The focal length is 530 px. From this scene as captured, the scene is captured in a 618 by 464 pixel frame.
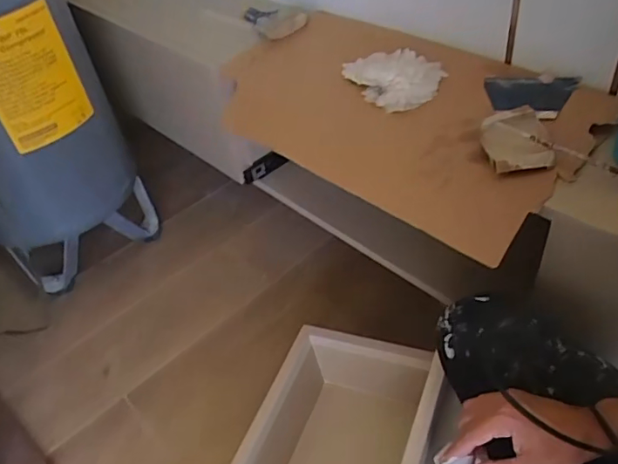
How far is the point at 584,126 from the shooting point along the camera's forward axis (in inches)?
30.17

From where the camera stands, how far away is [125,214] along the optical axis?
4.408ft

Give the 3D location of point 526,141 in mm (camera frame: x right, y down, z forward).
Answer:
(293, -122, 704)

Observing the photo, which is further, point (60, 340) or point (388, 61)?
point (60, 340)

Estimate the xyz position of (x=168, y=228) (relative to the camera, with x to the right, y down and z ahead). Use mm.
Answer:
(-387, -8, 1469)

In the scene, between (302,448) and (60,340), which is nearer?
(302,448)

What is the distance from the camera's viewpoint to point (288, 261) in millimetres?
1290

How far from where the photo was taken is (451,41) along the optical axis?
1.089 m

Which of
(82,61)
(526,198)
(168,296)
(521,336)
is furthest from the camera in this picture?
(168,296)

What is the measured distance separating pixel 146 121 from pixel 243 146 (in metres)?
0.397

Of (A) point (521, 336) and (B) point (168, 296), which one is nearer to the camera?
(A) point (521, 336)

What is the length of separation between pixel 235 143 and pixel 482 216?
0.629 metres

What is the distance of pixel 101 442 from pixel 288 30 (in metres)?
0.902

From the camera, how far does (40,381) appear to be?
1.104 meters

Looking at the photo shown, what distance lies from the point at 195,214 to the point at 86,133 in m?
0.429

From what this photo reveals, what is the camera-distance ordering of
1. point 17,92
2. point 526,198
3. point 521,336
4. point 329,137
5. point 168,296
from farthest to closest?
point 168,296 > point 17,92 > point 329,137 > point 526,198 > point 521,336

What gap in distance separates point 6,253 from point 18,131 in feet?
1.225

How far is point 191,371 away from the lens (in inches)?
45.52

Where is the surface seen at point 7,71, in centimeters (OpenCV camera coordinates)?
(-54.6, -29.0, 97.1)

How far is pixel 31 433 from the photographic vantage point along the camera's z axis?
3.461 feet

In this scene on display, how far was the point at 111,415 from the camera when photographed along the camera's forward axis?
3.452ft

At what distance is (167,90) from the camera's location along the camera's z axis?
1202 mm

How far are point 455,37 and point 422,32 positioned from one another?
0.098 m
